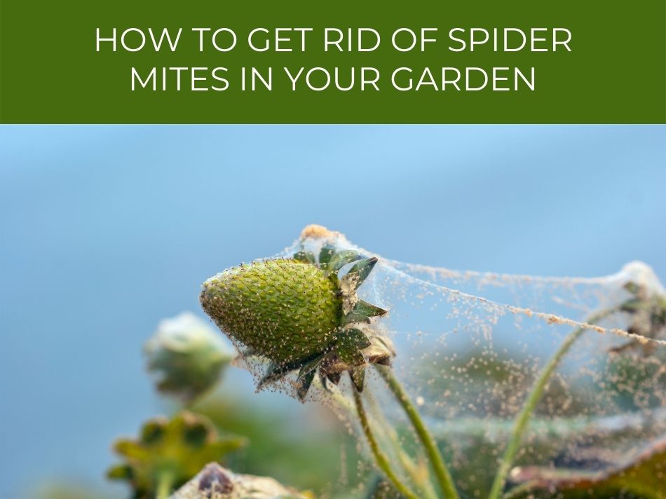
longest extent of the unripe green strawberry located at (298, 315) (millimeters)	26
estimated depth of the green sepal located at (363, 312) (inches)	5.7
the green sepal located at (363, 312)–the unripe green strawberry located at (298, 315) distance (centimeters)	0.9
